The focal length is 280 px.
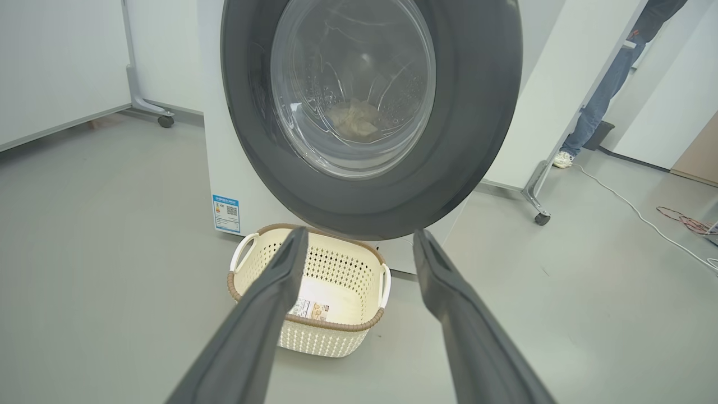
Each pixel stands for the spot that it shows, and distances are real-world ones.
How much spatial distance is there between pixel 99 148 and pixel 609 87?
305.3cm

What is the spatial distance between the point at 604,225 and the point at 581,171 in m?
0.984

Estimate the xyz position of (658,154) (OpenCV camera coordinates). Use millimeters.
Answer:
(3523, -505, 3030)

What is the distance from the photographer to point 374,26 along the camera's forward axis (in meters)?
0.460

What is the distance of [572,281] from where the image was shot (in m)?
0.925

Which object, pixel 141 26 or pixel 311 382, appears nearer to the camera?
pixel 311 382

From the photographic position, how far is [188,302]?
0.576m

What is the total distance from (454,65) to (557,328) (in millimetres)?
790

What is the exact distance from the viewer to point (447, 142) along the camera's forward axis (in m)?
0.346

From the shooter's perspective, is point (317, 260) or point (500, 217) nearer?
point (317, 260)

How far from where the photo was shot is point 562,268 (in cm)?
97.3

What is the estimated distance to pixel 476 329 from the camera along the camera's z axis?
0.212ft

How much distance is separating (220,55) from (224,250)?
18.42 inches

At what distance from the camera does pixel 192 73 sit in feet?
3.823

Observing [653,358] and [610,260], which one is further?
[610,260]

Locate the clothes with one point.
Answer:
(353, 119)

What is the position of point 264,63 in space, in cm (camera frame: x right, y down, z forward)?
(-17.5, -25.1, 50.7)

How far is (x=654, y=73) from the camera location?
2.653 m
